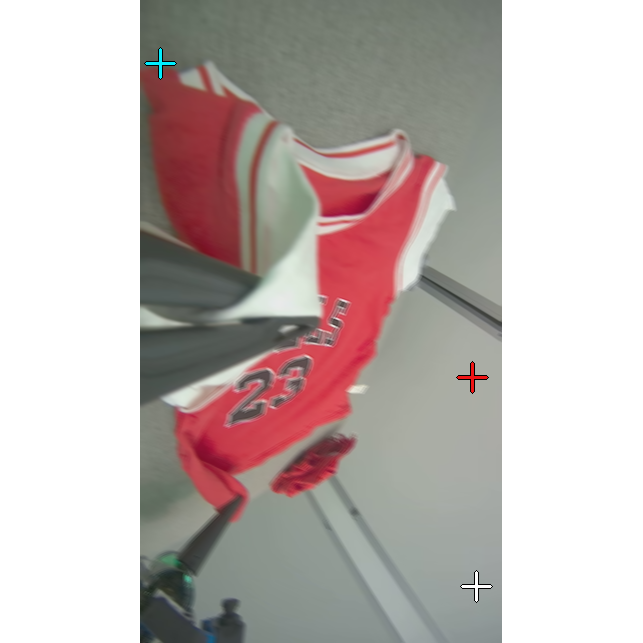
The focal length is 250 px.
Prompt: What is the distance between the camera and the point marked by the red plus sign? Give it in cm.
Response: 61.2 centimeters

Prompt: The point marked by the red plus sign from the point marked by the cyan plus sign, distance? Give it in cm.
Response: 71.9 centimeters

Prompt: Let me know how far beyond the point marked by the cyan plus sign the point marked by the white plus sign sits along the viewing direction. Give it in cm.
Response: 61.0 centimeters

